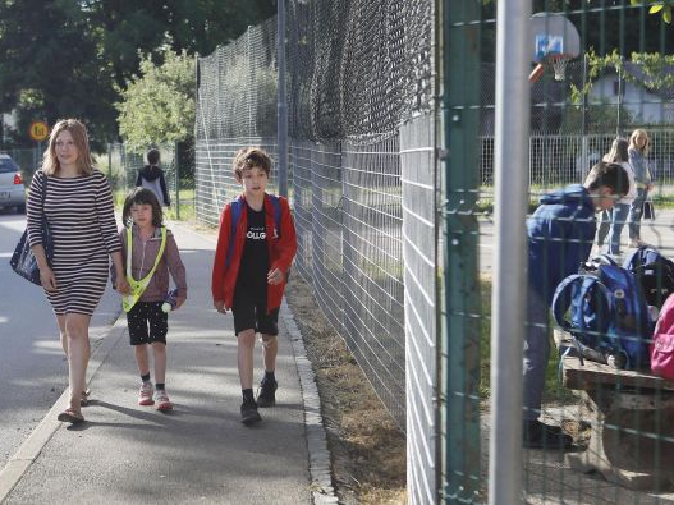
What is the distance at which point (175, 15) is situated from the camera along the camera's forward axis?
5405 centimetres

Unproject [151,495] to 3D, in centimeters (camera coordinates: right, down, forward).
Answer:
(-84, 110, 546)

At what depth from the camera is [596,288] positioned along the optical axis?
15.5 ft

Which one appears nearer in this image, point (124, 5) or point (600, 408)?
point (600, 408)

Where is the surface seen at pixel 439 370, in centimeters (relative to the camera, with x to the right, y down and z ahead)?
(31, 36, 371)

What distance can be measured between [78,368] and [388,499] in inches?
88.1

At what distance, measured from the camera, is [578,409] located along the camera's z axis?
645 cm

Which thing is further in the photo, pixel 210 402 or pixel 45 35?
pixel 45 35

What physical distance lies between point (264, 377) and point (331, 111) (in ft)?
8.72

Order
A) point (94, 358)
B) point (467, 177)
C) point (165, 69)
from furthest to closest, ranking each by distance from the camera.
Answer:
1. point (165, 69)
2. point (94, 358)
3. point (467, 177)

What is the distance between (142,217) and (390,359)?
5.97ft

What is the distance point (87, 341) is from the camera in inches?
279

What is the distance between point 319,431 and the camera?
6.55 metres

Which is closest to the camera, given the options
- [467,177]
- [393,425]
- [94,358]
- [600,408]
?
[467,177]

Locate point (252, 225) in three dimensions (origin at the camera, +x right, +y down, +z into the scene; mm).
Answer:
(-483, -154, 6888)

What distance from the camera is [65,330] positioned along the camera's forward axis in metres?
7.08

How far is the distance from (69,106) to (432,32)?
52.7 meters

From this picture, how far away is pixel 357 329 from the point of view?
323 inches

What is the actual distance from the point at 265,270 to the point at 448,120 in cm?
351

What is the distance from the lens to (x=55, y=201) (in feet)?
22.5

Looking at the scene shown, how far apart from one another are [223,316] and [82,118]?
46.0m

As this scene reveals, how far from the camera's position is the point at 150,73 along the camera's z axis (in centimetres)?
3236
